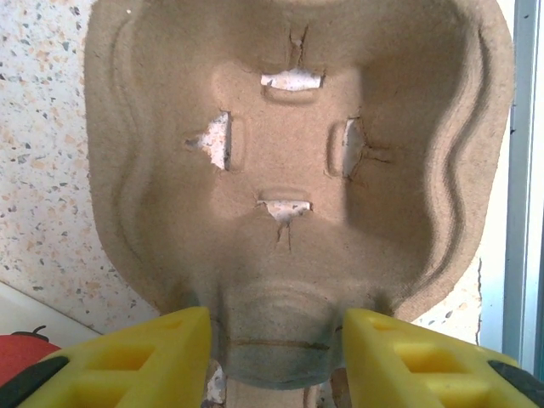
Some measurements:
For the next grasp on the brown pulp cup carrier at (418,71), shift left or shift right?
right
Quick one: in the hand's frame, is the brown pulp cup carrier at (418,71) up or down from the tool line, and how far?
up 6.4 centimeters
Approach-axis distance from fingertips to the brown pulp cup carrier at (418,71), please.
about 3.3 centimeters
